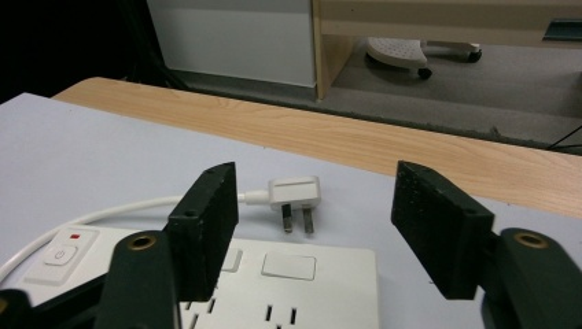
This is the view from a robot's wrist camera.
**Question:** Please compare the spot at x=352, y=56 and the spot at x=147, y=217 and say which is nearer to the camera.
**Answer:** The spot at x=147, y=217.

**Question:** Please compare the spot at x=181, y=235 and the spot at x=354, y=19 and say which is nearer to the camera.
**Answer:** The spot at x=181, y=235.

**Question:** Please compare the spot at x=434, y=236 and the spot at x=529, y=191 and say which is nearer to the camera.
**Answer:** The spot at x=434, y=236.

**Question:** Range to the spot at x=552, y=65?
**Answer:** About 152.2 cm.

